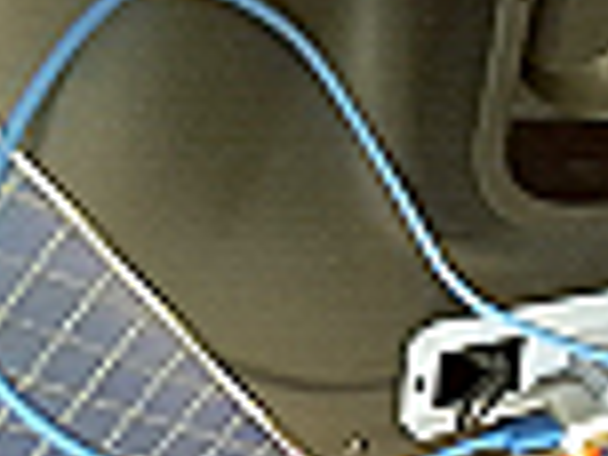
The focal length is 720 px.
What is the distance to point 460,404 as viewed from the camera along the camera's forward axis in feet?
0.957

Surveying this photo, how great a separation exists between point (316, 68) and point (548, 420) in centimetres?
17.2

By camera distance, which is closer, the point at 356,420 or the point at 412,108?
the point at 412,108

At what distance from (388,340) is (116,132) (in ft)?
0.421

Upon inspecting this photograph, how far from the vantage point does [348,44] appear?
0.711 ft

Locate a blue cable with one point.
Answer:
(28, 108)

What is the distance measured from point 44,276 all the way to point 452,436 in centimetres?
39.1

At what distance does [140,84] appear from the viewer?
20.5 centimetres

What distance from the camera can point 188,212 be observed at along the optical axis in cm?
22.6

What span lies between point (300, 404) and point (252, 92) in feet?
0.403

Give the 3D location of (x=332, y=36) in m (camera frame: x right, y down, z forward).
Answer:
(0.009, -0.058, 0.215)

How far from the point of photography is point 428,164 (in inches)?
9.45

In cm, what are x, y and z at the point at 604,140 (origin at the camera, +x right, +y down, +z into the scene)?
(11.5, -3.4, 26.9)

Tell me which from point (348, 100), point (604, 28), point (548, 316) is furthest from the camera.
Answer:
point (548, 316)

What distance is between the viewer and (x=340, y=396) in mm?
278

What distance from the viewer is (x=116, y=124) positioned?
20.8 centimetres

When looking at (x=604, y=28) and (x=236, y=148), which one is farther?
(x=236, y=148)

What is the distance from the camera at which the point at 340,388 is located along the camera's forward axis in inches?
10.90
